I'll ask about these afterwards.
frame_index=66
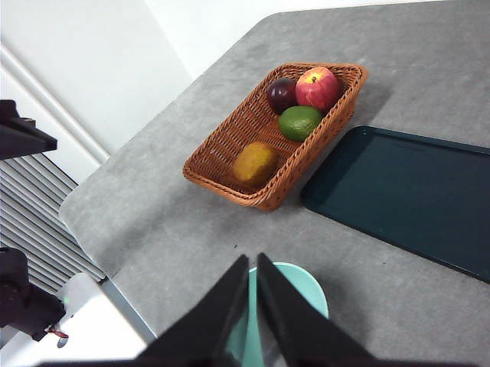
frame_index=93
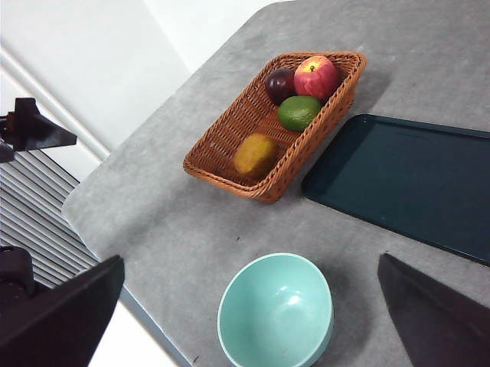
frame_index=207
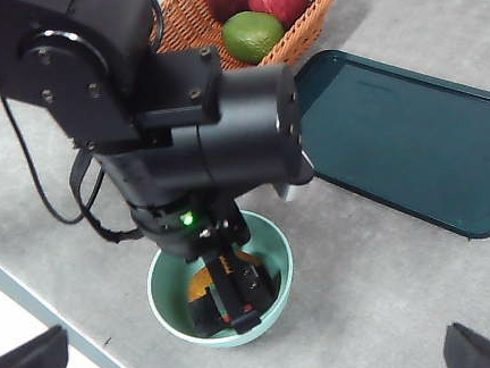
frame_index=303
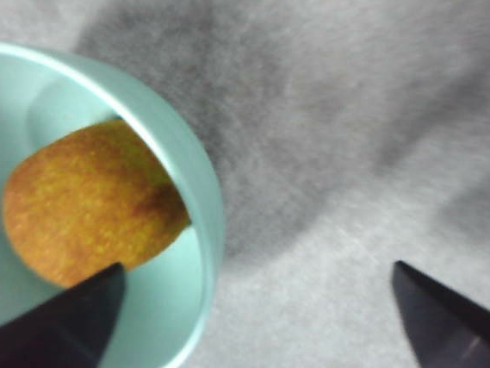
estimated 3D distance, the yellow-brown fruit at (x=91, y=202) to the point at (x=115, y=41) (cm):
6.6
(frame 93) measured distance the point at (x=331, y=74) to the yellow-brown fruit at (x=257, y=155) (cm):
16.9
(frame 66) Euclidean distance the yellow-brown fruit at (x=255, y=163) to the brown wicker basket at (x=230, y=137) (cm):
11.9
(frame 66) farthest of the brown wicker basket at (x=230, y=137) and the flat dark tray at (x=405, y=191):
brown wicker basket
